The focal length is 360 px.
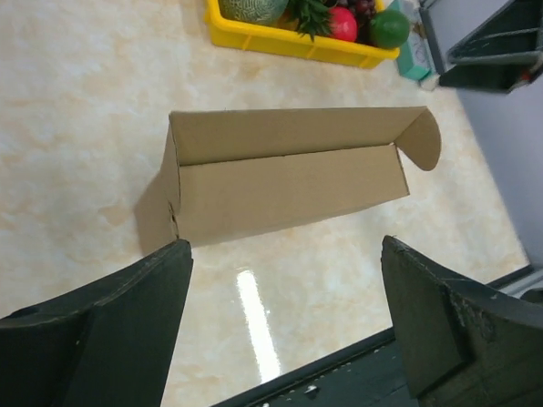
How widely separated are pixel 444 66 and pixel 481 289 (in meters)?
0.811

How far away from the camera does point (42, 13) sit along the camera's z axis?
1.532ft

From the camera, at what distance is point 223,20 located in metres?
0.514

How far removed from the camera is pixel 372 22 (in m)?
0.616

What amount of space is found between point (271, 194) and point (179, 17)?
0.401m

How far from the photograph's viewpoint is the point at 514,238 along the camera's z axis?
2.472ft

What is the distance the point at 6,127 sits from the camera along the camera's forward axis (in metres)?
0.409

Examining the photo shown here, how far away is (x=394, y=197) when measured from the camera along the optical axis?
381mm

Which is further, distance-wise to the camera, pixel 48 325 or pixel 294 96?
pixel 294 96

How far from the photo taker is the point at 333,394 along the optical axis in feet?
1.545

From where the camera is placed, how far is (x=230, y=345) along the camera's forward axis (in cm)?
43.9

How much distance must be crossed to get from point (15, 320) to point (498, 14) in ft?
1.419

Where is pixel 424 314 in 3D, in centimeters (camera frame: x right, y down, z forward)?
(4.1, 3.0, 9.4)

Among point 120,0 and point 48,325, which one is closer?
point 48,325

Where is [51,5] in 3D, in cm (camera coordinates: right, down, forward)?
(-29.2, -26.3, 47.5)

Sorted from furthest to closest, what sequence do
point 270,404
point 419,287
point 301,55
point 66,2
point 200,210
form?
point 301,55, point 66,2, point 270,404, point 200,210, point 419,287

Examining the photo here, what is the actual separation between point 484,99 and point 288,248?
66.9 centimetres

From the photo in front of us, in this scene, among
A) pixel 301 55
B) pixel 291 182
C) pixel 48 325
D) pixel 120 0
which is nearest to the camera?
pixel 48 325

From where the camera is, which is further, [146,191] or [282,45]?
[282,45]

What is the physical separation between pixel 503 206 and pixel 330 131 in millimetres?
648

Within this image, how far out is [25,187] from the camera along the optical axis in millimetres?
399

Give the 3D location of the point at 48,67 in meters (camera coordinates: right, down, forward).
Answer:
(-0.279, -0.170, 0.449)

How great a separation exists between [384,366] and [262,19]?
553mm
